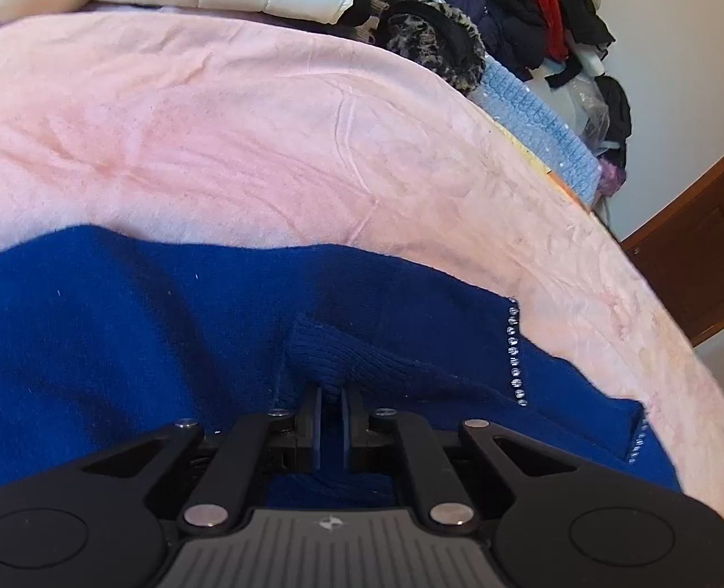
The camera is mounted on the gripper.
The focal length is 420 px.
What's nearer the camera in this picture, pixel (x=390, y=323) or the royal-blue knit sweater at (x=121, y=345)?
The royal-blue knit sweater at (x=121, y=345)
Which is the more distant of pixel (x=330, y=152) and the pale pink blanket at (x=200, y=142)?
Pixel (x=330, y=152)
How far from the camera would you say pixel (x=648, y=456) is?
About 27.5 cm
